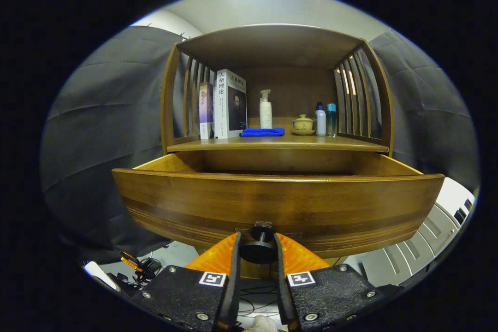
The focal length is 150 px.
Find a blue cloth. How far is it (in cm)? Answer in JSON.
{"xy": [251, 132], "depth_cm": 48.7}
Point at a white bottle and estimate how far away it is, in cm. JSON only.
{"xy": [265, 119], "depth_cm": 51.0}
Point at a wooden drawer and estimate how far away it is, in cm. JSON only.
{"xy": [346, 199], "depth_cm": 14.0}
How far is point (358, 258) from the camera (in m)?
0.659
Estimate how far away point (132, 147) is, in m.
0.663
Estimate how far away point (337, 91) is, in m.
0.483
